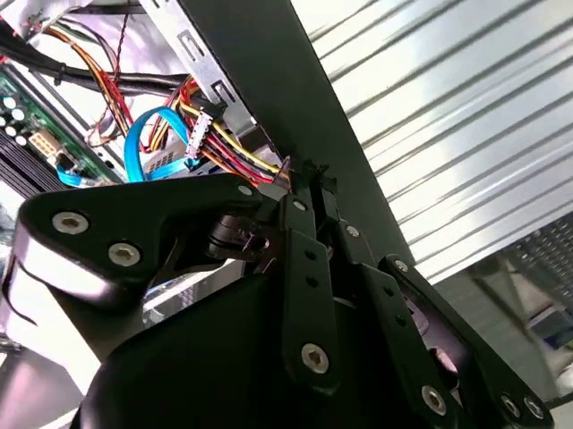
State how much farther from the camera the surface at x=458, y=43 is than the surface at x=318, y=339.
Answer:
25.3 cm.
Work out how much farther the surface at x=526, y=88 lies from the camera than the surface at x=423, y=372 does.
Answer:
28.6 cm.
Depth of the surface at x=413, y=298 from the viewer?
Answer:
11.3 cm.
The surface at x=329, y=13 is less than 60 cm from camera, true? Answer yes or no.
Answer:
Yes.
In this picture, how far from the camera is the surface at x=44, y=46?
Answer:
26.2 cm.
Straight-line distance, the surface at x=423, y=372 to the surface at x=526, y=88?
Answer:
39.4 cm.
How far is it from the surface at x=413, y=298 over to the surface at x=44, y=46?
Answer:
30.7 cm.
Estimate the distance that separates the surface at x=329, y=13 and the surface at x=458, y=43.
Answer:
12.7 cm.
